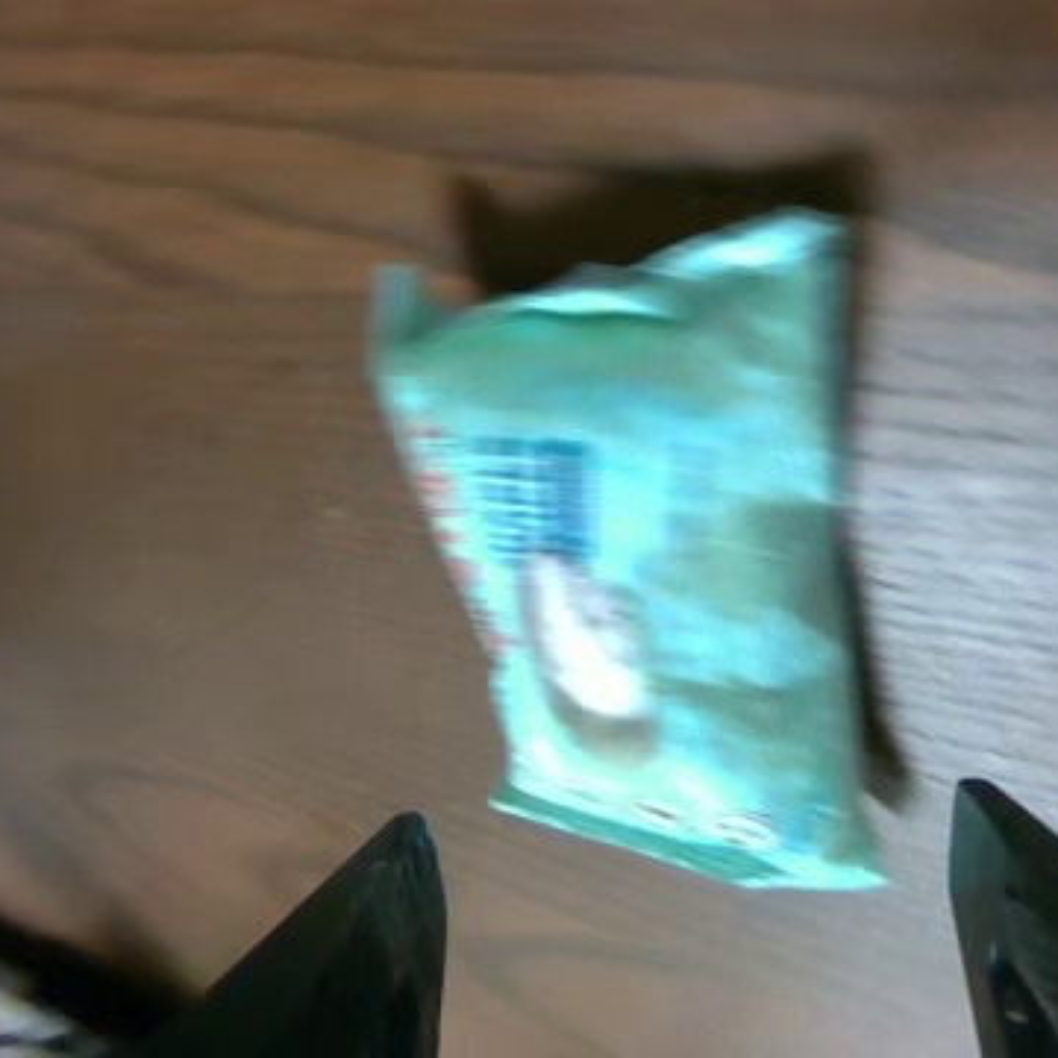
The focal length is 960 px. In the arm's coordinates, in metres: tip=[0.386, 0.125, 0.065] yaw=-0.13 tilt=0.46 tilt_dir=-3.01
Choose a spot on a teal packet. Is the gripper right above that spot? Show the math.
Teal packet: pixel (612, 407)
Going straight down, the gripper lands at: (879, 519)
Error right in the image ≈ -0.032 m
Error up in the image ≈ 0.024 m
Image right, in the arm's axes = (cos(yaw), sin(yaw)) = (cos(-0.13), sin(-0.13)) = (0.992, -0.130)
Image up, in the arm's axes = (-sin(yaw), cos(yaw)) = (0.130, 0.992)
Move = error right * image right + error up * image up = -0.032 * (0.992, -0.130) + 0.024 * (0.130, 0.992) = (-0.029, 0.028) m
Target = tip + move = (0.386, 0.125) + (-0.029, 0.028) = (0.357, 0.153) m
Length of the move = sqrt((-0.029)^2 + 0.028^2) = 0.040 m
Lined up (within 0.02 m)? 0.040 >= 0.02, so no
